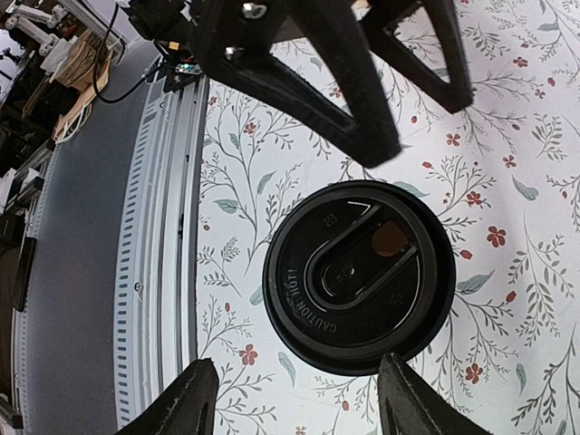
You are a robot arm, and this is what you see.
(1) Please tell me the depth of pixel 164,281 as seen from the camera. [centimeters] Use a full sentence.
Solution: From the viewpoint of this photo, pixel 164,281 is 31.3 cm away.
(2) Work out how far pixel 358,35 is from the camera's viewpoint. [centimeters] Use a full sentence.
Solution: Pixel 358,35 has a depth from the camera of 7.4 cm.
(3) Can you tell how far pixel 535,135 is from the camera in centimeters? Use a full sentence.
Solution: The distance between the lens and pixel 535,135 is 21.0 cm.
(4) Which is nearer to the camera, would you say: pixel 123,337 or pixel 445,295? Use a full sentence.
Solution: Between pixel 123,337 and pixel 445,295, the one that comes first in depth is pixel 445,295.
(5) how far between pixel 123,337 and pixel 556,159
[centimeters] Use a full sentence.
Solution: The Euclidean distance from pixel 123,337 to pixel 556,159 measures 48.6 cm.
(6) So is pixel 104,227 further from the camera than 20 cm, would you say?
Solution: Yes
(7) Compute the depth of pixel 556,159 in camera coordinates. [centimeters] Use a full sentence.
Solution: In camera coordinates, pixel 556,159 has a depth of 19.6 cm.
